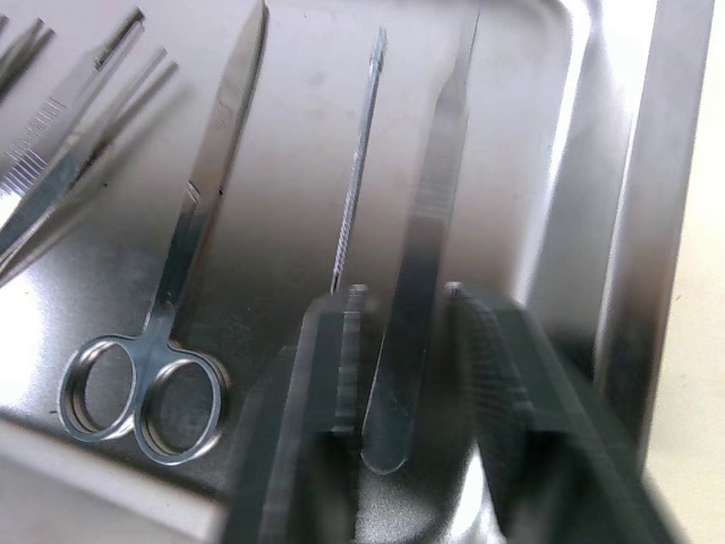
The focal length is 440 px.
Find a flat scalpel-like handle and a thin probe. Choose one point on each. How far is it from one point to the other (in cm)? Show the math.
Flat scalpel-like handle: pixel (425, 260), depth: about 10.9 cm
Thin probe: pixel (355, 170), depth: about 12.1 cm
Difference in the image plane: about 3.0 cm
Depth difference = 12.1 - 10.9 = 1.2 cm
Distance = sqrt(difference in the image plane^2 + depth difference^2) = sqrt(3.0^2 + 1.2^2) = 3.2 cm
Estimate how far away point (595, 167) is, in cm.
10.6
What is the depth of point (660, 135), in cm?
10.2
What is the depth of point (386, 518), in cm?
9.0
